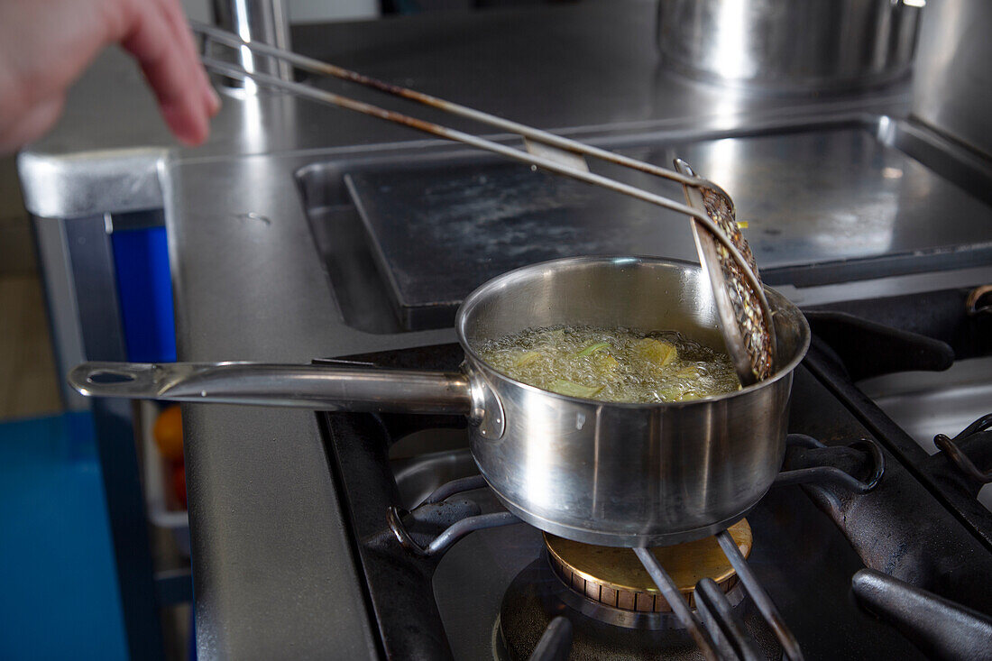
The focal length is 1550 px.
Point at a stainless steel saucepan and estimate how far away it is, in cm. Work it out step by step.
Location: (541, 426)
Endpoints: (79, 366), (784, 426)
Size in the image = √((784 - 79)² + (426 - 366)²) = 708 px
Physical size ≈ 34.0 cm
Distance from the camera = focal length × physical size / size in the image = 1550 × 34.0 / 708 = 74.4 cm
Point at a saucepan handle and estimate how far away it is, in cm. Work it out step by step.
Location: (280, 386)
Endpoints: (68, 377), (470, 395)
Size in the image = √((470 - 68)² + (395 - 377)²) = 402 px
Physical size ≈ 19.5 cm
Distance from the camera = focal length × physical size / size in the image = 1550 × 19.5 / 402 = 75.2 cm
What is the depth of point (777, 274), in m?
1.086
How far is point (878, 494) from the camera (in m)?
0.822
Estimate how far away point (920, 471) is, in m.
0.834
